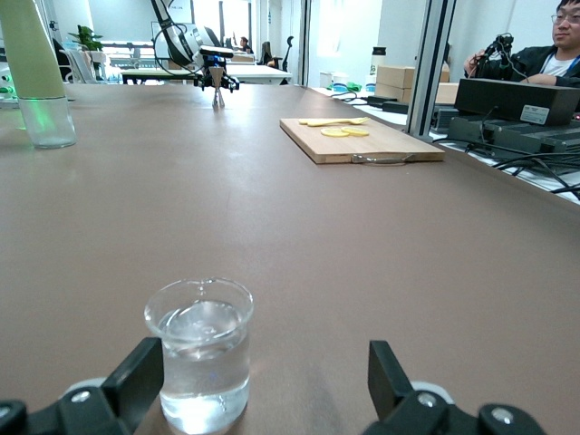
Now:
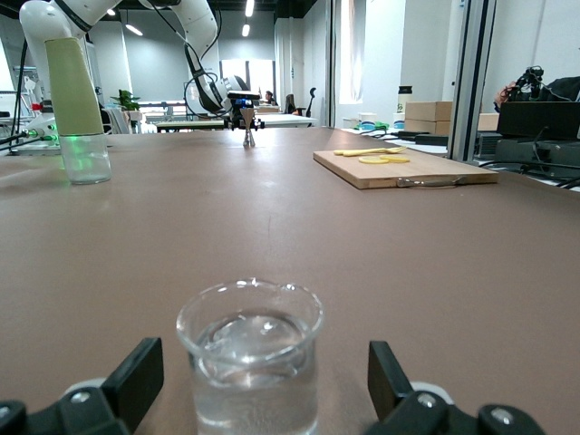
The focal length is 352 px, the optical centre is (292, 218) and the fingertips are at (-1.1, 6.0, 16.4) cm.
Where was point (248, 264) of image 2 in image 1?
[208, 241]
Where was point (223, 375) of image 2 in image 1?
[179, 349]
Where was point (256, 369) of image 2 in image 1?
[204, 346]
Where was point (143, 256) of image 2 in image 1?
[112, 231]
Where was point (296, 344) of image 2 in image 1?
[234, 328]
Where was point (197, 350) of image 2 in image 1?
[160, 333]
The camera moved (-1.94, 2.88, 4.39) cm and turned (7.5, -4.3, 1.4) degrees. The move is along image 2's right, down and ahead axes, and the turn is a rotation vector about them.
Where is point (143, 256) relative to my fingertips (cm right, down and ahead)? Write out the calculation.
Match in image 1: (112, 231)
Lens distortion: small
Without the rotation = (112, 231) rotated by (-7.5, 4.3, -1.4) degrees = (143, 280)
Parallax in y = 280 − 256 = 24 px
Pixels from centre = 280 − 218 = 62 px
Depth = (focal length × move down − pixels from centre × move ahead) ÷ parallax = (352 × 2.88 − 62 × 4.39) ÷ 24 = (1013.76 − 272.18) ÷ 24 = 741.58 ÷ 24 = 30.9 cm
Right of the camera = (x − centre x) × depth ÷ focal length = (143 − 292) × 30.9 ÷ 352 = -13.1 cm
Down from the camera = (y − centre y) × depth ÷ focal length = (256 − 218) × 30.9 ÷ 352 = 3.3 cm
Offset = (right, down, depth) − fingertips = (-13.1, 3.3, 30.9) − (-1.1, 6.0, 16.4) = (-12.0, -2.7, 14.5) cm
Between the fingers? no
